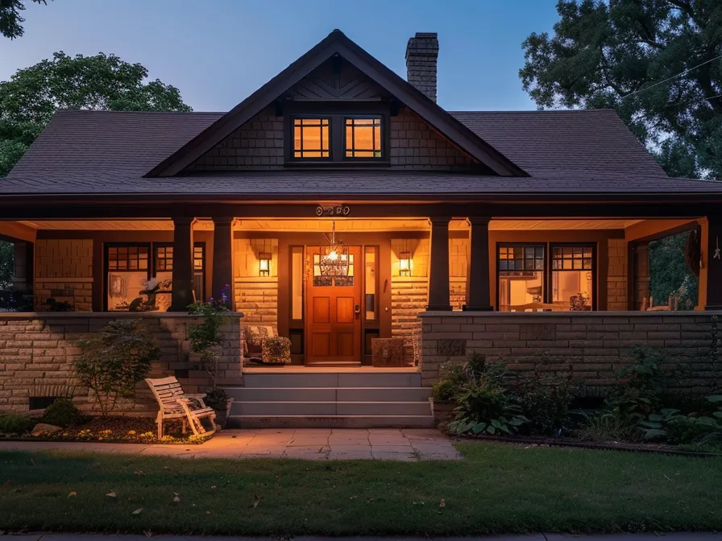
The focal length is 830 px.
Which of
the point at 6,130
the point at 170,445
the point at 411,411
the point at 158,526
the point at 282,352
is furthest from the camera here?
the point at 6,130

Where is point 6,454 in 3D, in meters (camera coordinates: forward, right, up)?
(8.82, -3.83, -1.99)

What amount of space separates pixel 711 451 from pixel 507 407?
248 centimetres

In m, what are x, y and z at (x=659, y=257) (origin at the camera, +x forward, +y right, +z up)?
(27.89, 9.92, 0.44)

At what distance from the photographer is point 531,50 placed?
1457 inches

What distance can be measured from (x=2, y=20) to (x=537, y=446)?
7556 mm

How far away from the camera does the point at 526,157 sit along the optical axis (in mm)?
15086

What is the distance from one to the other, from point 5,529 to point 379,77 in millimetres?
9601

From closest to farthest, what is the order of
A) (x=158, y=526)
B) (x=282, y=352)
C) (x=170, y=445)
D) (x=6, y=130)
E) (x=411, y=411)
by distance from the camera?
(x=158, y=526) → (x=170, y=445) → (x=411, y=411) → (x=282, y=352) → (x=6, y=130)

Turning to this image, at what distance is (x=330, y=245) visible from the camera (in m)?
15.0

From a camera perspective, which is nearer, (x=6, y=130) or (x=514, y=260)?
(x=514, y=260)

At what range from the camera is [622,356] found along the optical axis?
1196 centimetres

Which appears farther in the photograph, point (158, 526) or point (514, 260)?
point (514, 260)

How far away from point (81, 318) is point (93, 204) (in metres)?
1.66

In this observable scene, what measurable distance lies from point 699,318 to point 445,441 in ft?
14.9

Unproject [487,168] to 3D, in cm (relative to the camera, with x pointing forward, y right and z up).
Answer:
(1352, 204, 166)

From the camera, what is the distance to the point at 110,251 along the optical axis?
15.0 meters

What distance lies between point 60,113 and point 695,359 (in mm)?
12575

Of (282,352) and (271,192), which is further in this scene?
(282,352)

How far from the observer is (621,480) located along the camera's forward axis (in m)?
7.57

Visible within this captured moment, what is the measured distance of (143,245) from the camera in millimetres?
14984

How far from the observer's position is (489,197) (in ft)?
39.0

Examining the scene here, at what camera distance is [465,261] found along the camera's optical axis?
1532 centimetres
